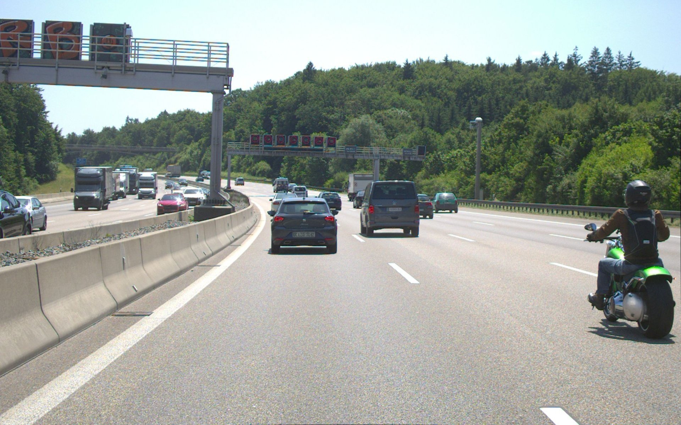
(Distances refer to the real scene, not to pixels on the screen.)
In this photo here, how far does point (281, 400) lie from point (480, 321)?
599 cm

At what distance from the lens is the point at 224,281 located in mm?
20779

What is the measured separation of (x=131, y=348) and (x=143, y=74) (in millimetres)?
36509

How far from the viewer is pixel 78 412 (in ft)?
27.8

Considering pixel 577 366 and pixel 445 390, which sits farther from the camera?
pixel 577 366

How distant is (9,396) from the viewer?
9.21m

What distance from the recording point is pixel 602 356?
37.7ft

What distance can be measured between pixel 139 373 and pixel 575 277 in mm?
13027

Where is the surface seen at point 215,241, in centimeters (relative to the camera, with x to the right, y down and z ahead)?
(-294, 79, 2915)

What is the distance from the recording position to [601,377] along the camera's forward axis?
1017cm

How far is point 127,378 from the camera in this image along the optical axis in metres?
10.0

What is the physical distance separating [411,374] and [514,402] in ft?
4.93

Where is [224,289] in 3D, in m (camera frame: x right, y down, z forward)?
(-1.78, 1.27, 18.93)

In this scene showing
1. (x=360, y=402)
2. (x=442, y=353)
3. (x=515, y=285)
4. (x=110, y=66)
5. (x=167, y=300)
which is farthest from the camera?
(x=110, y=66)

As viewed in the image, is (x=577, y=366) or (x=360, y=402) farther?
(x=577, y=366)

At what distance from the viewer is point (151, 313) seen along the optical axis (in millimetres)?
15428

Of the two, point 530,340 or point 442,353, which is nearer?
point 442,353

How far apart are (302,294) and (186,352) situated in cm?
666

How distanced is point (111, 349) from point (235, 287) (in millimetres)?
7813

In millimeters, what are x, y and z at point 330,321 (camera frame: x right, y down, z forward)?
(-94, 1345, 14524)

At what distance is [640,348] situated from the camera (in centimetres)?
1195

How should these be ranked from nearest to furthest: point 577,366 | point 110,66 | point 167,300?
point 577,366
point 167,300
point 110,66

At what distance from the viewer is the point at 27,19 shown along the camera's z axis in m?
48.2
